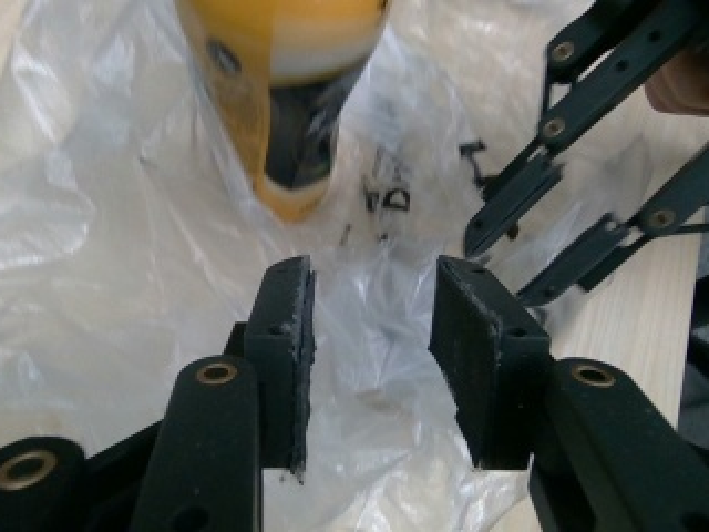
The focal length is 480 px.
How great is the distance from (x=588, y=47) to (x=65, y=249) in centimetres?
21.8

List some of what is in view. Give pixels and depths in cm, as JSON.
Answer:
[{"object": "orange bottle", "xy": [289, 100], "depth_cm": 13.7}, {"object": "plastic bag", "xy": [85, 289], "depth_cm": 20.3}]

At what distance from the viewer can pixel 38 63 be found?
0.229 m

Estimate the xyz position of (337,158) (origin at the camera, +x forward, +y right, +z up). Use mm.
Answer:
(237, -8, 53)

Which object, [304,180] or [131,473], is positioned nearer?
[131,473]

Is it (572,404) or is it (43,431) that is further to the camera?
(43,431)

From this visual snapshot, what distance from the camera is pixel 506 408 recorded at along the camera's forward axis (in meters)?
0.078

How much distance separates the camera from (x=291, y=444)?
0.076m

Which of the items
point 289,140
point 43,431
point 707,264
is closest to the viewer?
point 289,140

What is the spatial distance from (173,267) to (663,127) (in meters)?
0.297

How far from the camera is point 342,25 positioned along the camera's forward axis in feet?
0.385

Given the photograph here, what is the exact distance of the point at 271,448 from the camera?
0.247 ft

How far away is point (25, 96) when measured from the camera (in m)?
0.223

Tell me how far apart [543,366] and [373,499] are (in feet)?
0.509

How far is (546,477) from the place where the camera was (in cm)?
7.4

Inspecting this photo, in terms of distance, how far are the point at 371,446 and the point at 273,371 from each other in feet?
0.497

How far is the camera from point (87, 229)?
0.691ft

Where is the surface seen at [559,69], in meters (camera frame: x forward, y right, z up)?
(0.155, 0.065, 0.063)
